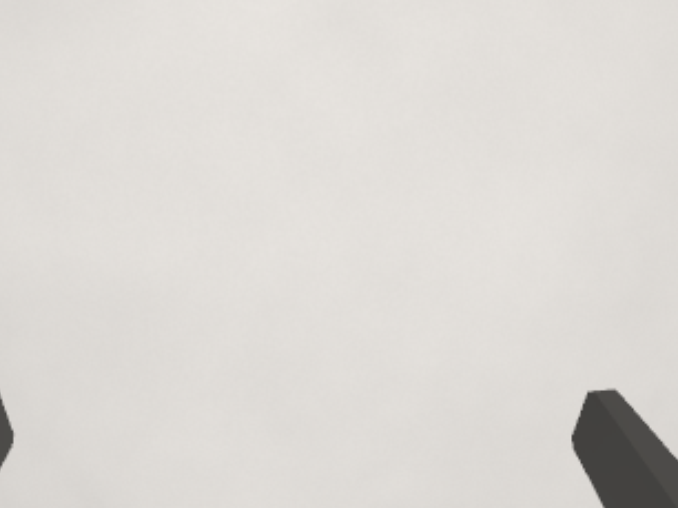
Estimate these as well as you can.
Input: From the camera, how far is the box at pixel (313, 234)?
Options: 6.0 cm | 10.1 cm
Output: 10.1 cm
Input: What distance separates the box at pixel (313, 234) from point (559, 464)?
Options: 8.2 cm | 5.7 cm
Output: 8.2 cm
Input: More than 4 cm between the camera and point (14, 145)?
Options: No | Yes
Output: Yes
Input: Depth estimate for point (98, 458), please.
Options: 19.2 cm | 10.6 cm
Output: 10.6 cm
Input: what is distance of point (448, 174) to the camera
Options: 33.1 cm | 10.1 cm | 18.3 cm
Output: 10.1 cm
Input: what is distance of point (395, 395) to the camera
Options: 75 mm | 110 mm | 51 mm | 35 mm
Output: 110 mm
